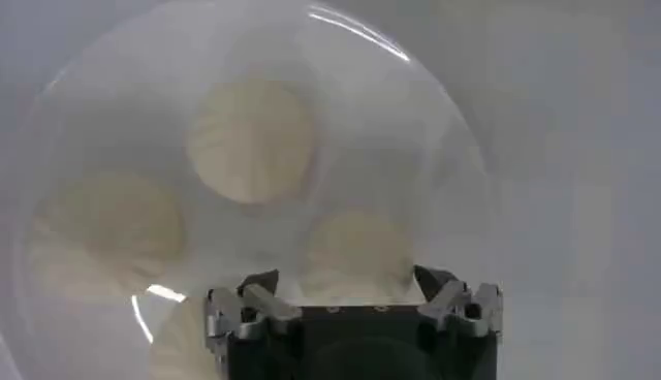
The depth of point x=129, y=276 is 21.5 cm.
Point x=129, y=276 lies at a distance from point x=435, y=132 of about 22.2 cm.
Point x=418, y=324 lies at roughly 12.4 cm from the camera.
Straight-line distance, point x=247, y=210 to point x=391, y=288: 11.3 cm.
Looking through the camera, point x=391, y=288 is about 23.2 cm away.
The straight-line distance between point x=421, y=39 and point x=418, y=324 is 20.9 cm.
